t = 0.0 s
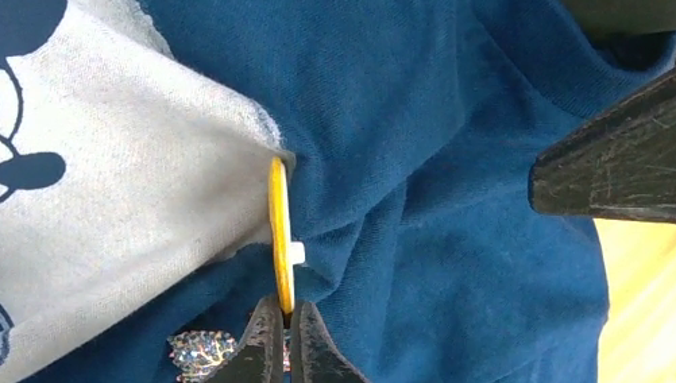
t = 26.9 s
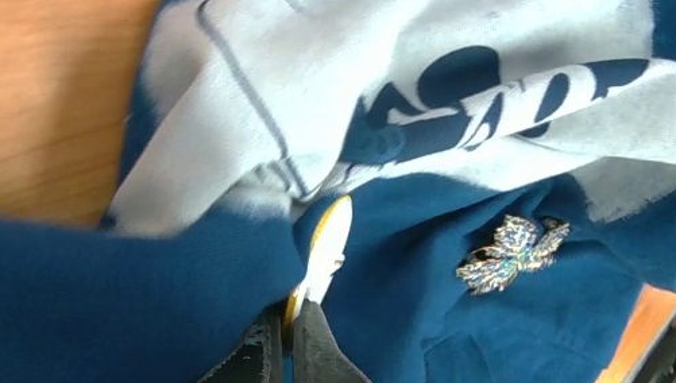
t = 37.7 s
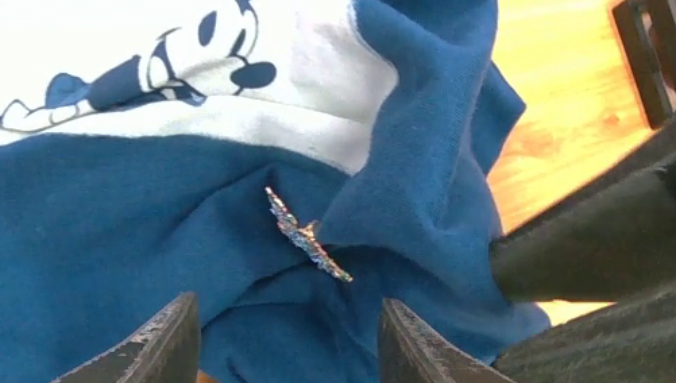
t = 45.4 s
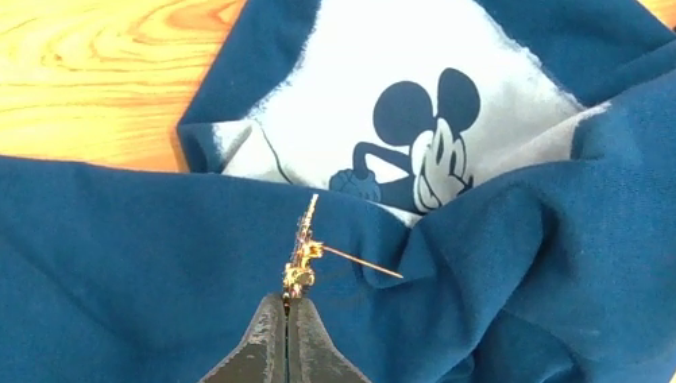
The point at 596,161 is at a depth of 18 cm.
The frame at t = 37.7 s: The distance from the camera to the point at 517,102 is 28 cm.
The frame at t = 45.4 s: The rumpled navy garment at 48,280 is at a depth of 19 cm.
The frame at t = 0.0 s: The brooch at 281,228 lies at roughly 13 cm from the camera.
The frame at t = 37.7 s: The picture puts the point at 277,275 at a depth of 20 cm.
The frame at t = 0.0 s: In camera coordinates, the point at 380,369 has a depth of 17 cm.
